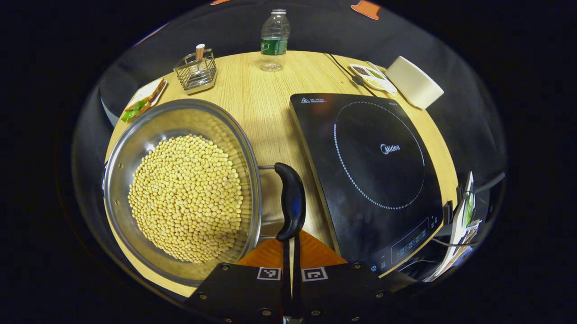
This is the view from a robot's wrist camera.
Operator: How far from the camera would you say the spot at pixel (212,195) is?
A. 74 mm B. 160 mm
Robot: B
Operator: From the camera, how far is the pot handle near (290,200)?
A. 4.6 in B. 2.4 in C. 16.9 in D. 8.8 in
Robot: A
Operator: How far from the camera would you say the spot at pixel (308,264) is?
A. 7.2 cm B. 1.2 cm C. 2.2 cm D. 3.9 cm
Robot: A
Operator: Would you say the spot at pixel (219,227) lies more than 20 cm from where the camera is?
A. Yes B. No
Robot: B
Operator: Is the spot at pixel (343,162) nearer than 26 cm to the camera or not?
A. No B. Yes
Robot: B
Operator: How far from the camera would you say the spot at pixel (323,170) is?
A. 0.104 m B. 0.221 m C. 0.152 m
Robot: C
